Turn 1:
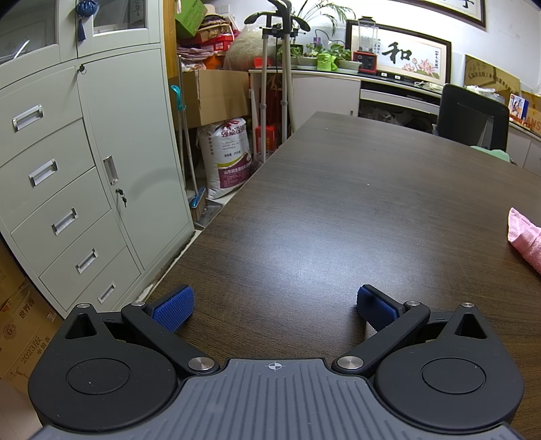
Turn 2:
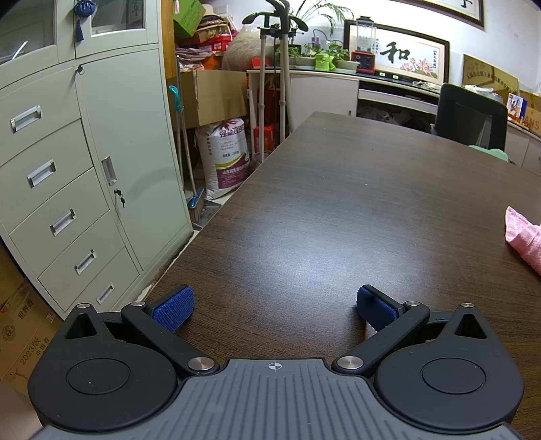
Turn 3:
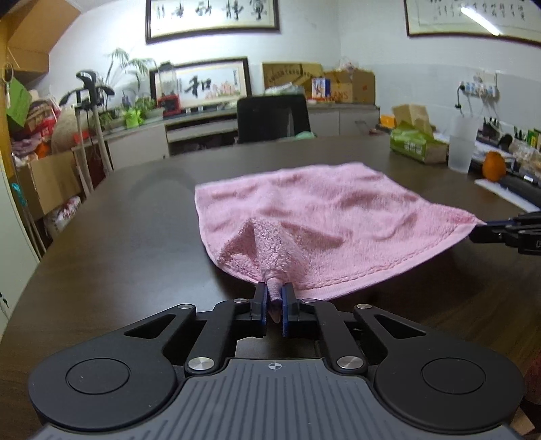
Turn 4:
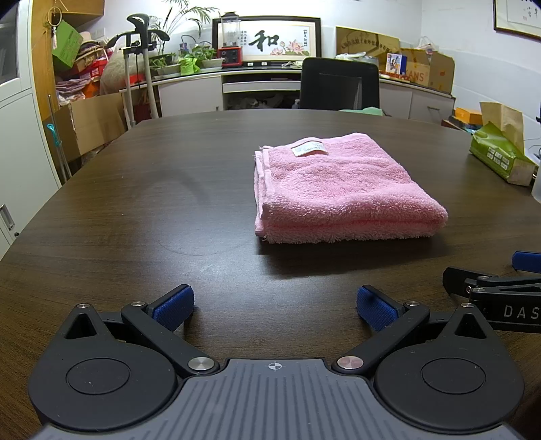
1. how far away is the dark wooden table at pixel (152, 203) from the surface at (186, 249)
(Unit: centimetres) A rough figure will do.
9
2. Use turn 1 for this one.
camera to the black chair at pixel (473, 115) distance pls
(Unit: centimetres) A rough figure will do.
94
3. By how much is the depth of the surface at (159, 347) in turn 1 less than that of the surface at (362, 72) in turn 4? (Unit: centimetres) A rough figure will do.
108
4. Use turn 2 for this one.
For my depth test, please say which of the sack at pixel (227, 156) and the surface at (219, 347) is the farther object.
sack at pixel (227, 156)
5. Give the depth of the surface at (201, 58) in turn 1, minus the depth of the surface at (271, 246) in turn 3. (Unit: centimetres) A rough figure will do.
133
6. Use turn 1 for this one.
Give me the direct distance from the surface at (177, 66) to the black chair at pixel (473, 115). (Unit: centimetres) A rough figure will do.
182
